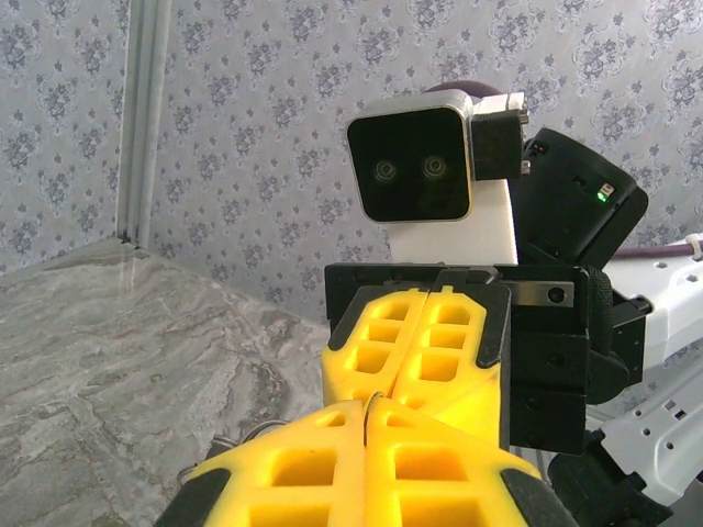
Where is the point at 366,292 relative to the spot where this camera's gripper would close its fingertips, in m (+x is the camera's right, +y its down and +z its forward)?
(0.002, -0.025, 0.060)

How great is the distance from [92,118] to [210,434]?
0.525 meters

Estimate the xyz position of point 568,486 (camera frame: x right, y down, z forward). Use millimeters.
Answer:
(192, 203, 388)

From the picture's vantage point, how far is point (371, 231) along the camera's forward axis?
715 millimetres

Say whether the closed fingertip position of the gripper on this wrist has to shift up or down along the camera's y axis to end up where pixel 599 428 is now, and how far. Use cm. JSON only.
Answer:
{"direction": "down", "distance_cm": 11.7}

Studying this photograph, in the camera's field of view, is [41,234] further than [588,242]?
Yes

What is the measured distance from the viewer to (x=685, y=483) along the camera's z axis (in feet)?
1.143

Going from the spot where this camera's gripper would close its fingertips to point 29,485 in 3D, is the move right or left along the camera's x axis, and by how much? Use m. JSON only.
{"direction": "left", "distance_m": 0.280}

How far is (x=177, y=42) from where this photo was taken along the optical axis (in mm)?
691

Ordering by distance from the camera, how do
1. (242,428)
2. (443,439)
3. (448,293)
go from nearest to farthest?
(443,439) < (448,293) < (242,428)

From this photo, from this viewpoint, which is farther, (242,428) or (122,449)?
(242,428)

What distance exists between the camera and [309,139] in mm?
691

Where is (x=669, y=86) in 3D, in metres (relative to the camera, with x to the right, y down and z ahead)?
(0.402, -0.229, 0.548)

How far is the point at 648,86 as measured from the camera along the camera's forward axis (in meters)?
0.553

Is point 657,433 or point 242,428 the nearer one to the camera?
point 657,433

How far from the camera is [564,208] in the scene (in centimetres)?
21.0

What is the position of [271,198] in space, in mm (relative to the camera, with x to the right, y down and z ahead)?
(-146, -114, 742)

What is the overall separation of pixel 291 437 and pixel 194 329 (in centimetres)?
57.6

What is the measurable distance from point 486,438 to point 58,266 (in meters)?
0.723

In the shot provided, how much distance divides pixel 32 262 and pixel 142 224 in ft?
0.661

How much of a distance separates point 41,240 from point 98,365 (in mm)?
286

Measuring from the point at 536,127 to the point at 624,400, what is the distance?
44.5cm

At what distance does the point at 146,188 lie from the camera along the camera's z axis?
31.05 inches

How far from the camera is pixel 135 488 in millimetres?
386

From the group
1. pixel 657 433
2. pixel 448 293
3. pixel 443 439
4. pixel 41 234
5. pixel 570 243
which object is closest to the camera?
pixel 443 439

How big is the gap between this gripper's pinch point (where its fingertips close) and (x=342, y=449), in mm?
24

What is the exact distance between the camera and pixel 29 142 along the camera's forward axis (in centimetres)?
58.1
